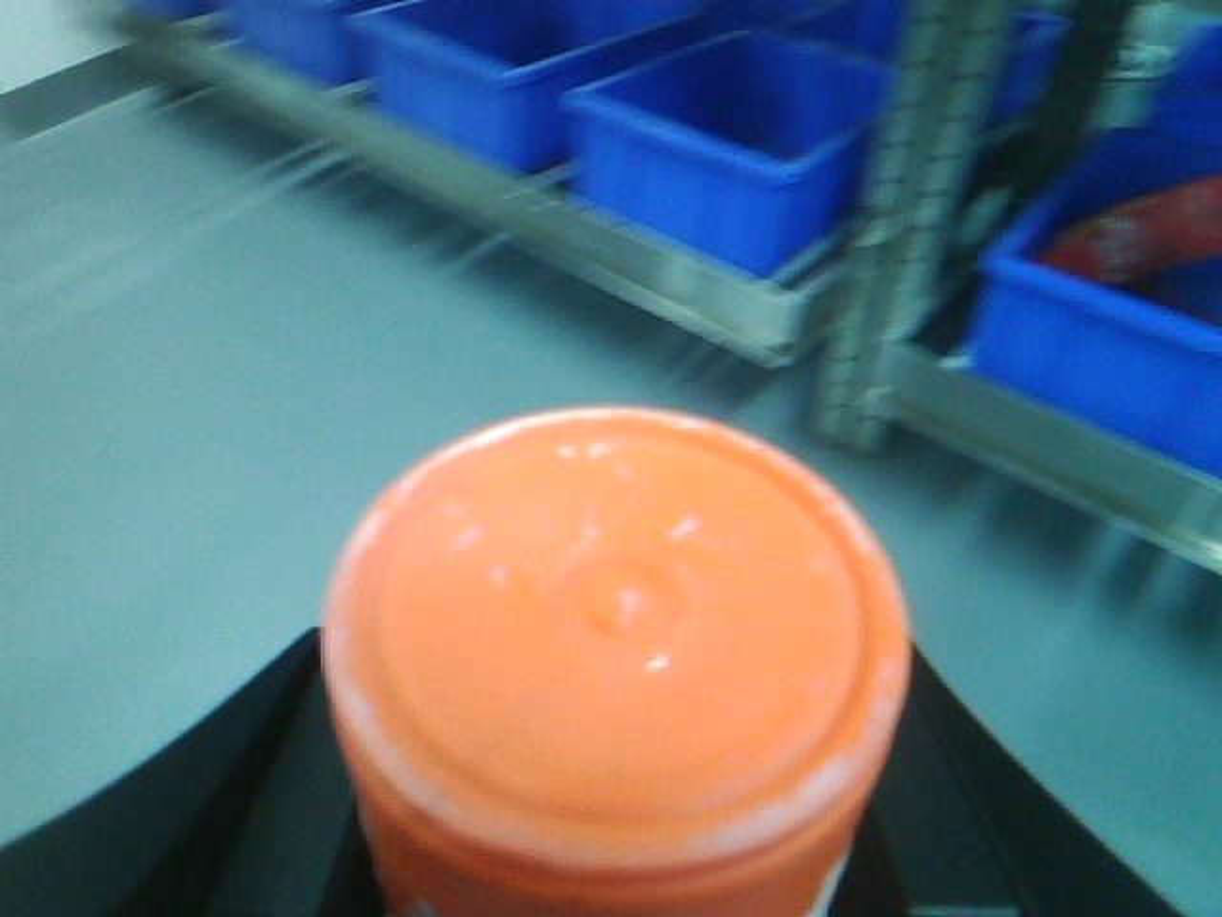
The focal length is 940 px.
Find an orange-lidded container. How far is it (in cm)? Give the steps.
Pixel: (615, 612)
Edges: (323, 661), (909, 661)
Apparent span = 909 - 323 = 586 px
Actual span ≈ 5.4 cm
Depth = focal length × actual span / apparent span = 940 × 5.4 / 586 = 8.7 cm
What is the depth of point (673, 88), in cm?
159.1
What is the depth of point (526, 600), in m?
0.090
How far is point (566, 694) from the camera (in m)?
0.083
